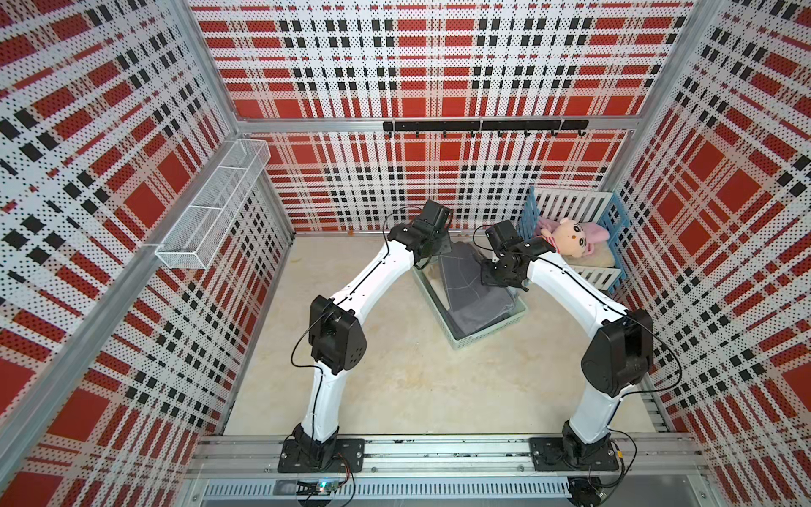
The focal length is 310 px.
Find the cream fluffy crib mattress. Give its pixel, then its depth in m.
(602, 254), 1.052 m
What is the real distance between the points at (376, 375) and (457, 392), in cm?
23.2
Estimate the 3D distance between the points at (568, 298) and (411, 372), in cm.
51.3
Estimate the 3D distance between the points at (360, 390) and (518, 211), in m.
0.863
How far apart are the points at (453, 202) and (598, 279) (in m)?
0.573
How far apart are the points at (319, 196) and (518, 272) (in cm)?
82.3
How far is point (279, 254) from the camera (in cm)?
122.8
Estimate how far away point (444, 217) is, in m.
0.705
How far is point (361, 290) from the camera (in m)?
0.556
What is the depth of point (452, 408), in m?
0.826
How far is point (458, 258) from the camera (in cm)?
95.3
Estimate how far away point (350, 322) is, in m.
0.506
